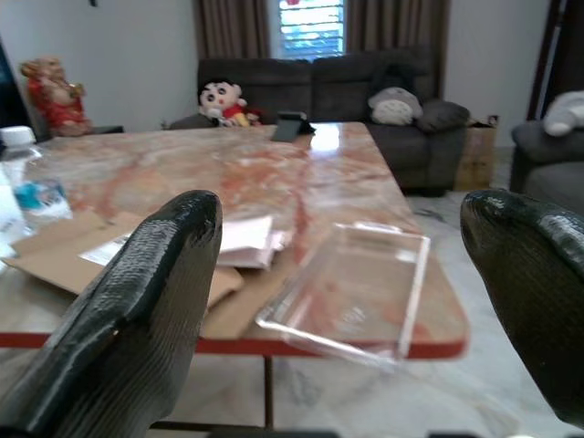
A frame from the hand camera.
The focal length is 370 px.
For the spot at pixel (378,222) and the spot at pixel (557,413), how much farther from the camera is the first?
38.4 centimetres.
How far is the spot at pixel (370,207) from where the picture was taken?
49.9 centimetres.
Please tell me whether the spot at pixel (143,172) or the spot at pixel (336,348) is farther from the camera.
The spot at pixel (143,172).
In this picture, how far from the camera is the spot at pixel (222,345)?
27.5 centimetres.
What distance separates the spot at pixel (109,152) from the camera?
90.6 centimetres.
